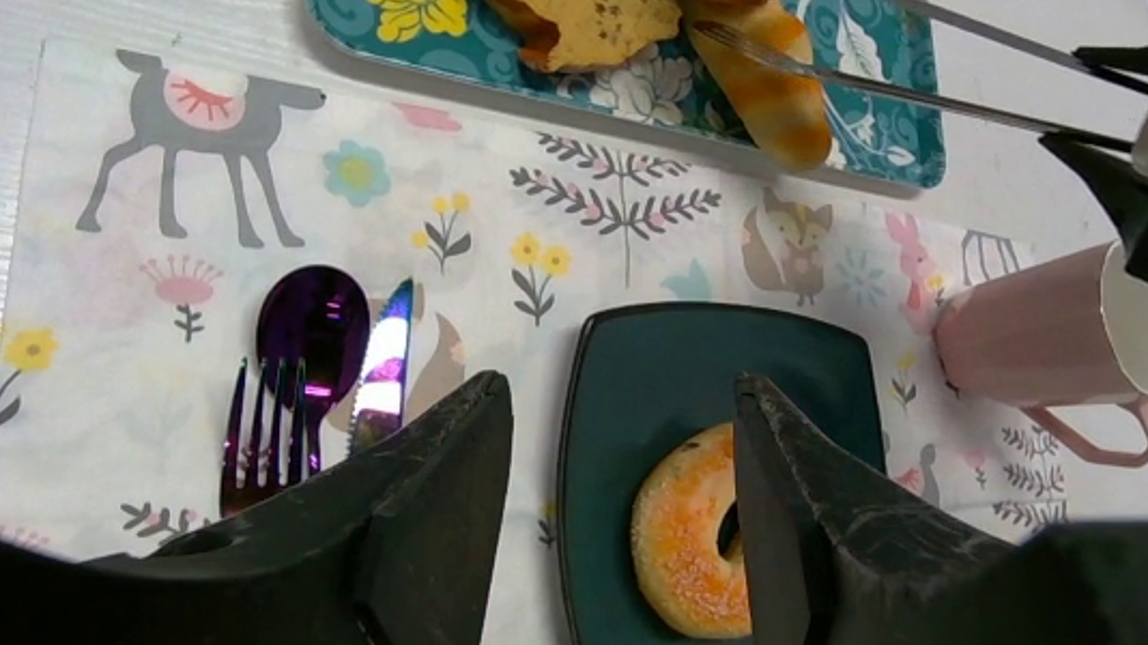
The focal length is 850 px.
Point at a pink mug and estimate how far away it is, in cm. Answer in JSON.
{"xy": [1069, 332], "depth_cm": 42.2}
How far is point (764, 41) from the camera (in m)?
0.415
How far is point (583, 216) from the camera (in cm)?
38.8
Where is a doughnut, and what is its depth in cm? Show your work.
Location: (693, 585)
Endpoints: (678, 448), (695, 636)
Apparent size = √((695 - 678)² + (636 - 448)²) = 189 px
Physical size ≈ 7.6 cm
Depth = focal length × physical size / apparent size = 850 × 7.6 / 189 = 34.2 cm
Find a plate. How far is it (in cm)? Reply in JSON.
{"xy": [654, 370], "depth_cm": 37.1}
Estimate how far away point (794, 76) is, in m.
0.417
